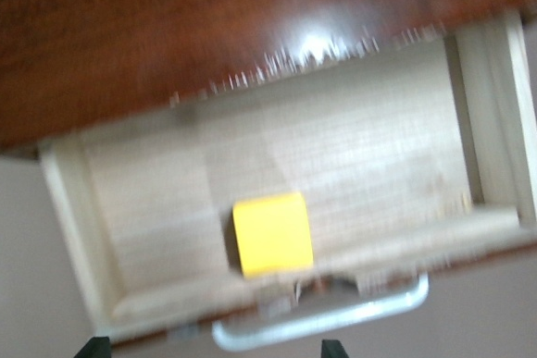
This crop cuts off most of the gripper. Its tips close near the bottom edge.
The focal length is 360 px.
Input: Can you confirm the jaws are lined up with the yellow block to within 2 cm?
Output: No
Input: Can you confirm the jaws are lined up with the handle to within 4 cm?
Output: No
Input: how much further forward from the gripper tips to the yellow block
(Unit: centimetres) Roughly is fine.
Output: Ignoring sideways offset, the yellow block is ahead of the fingertips along the approach axis by 9 cm.
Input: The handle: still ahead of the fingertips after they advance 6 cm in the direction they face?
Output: Yes
